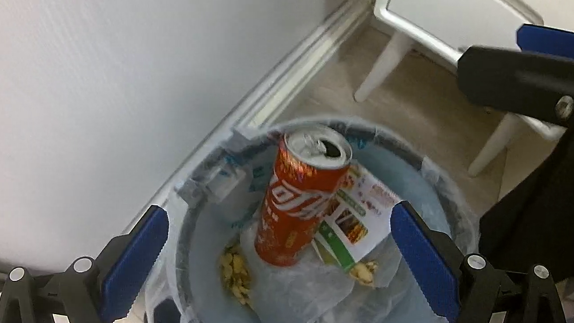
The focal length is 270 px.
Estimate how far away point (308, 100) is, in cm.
63.3
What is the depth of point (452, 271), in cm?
6.0
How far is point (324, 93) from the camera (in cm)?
64.4
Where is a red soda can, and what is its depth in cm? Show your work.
Pixel: (303, 202)
Edge pixels: (267, 187), (328, 204)
Size in pixels = √((328 - 267)² + (204 - 187)²) = 63 px
Real size ≈ 5.2 cm
Depth = focal length · real size / size in pixels = 270 · 5.2 / 63 = 22.3 cm
